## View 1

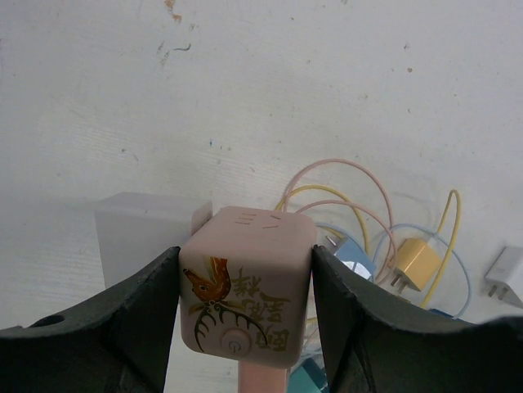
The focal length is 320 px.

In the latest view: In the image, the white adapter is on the right.
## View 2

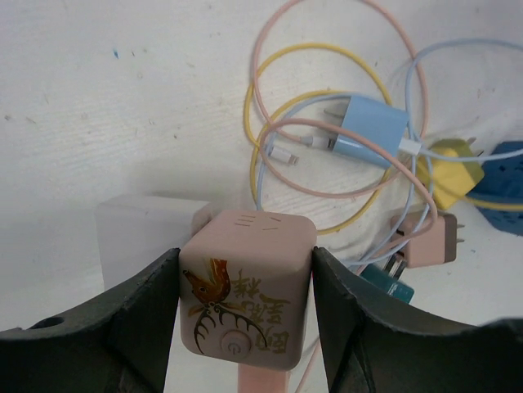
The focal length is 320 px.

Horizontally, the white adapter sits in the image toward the left.
